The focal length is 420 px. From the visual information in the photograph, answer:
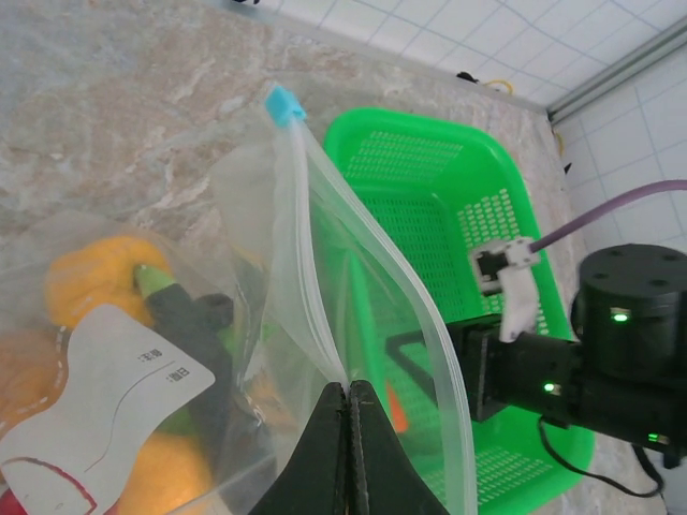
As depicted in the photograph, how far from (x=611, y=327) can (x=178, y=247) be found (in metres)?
0.324

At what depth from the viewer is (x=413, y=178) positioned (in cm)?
51.1

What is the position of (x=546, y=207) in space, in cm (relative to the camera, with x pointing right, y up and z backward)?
(33.5, 8.5, -68.5)

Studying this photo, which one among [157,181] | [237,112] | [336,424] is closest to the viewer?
[336,424]

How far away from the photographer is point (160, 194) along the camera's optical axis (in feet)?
1.217

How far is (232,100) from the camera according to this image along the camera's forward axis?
0.438 metres

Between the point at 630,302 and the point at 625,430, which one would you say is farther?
the point at 625,430

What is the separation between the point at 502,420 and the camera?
0.461 meters

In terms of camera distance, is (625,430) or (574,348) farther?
(574,348)

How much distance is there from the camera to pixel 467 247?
529 mm

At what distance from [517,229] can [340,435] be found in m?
0.463

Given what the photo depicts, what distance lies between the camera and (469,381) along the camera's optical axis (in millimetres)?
296

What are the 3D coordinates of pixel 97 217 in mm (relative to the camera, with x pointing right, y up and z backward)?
(-199, 34, -339)

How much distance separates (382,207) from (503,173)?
147 millimetres

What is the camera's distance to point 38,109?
0.340m

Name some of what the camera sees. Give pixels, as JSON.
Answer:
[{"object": "blue slider", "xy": [286, 105]}, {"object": "zip-top bag", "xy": [267, 322]}, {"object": "zipper", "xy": [304, 241]}, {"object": "orange fruit", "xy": [101, 281]}]

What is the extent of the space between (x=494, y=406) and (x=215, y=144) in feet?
1.118

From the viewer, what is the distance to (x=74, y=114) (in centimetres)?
35.4
